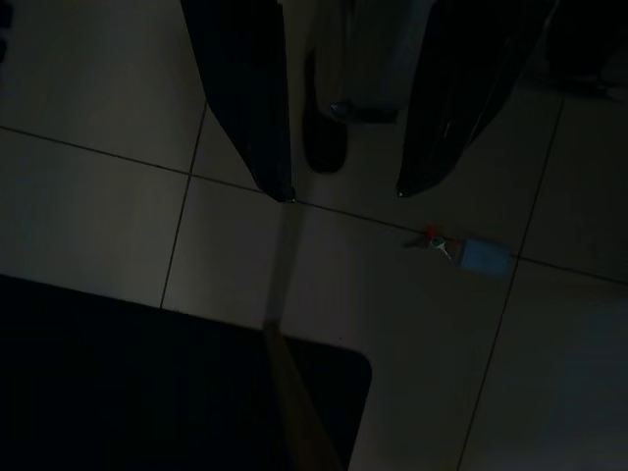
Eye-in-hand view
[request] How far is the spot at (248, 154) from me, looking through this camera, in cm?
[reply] 9 cm
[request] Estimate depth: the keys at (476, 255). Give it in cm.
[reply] 71 cm
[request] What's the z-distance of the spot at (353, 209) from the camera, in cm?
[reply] 69 cm
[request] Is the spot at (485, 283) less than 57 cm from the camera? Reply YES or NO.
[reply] NO
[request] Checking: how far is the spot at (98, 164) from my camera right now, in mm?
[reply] 658 mm
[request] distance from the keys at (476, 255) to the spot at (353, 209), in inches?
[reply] 10 in
